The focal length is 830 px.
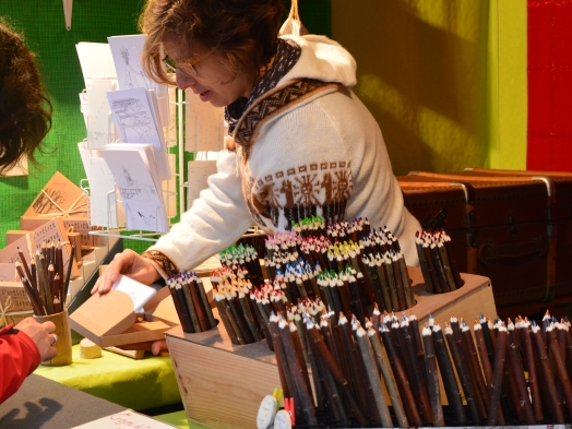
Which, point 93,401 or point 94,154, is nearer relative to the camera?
point 93,401

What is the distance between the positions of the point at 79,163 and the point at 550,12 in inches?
88.5

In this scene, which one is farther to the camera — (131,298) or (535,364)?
(131,298)

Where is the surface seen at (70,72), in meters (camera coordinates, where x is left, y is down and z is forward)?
(0.87, -0.57, 3.35)

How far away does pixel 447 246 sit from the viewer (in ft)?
5.47

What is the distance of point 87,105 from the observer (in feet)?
8.85

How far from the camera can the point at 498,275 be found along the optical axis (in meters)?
3.29

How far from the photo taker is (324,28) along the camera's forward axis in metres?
4.00

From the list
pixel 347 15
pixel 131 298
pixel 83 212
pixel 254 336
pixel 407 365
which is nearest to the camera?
pixel 407 365

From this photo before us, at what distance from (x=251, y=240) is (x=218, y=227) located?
0.44 meters

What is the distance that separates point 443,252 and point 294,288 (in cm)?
36

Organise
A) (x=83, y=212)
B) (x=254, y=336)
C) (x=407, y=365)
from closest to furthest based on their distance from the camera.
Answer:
1. (x=407, y=365)
2. (x=254, y=336)
3. (x=83, y=212)

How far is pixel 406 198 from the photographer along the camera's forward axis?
298 cm

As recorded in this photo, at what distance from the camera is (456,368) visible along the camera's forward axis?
3.96ft

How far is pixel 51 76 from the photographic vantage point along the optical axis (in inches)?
130

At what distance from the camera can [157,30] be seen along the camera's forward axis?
2007mm

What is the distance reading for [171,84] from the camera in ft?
7.57

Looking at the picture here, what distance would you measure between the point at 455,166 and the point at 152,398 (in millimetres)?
2515

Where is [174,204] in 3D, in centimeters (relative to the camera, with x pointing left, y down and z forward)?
(37, -3, 272)

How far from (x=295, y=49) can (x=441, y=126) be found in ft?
7.73

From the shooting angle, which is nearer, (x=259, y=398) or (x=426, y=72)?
(x=259, y=398)

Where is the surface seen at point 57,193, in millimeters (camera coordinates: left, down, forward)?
(902, -82, 3271)

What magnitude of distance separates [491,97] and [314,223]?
2.81m
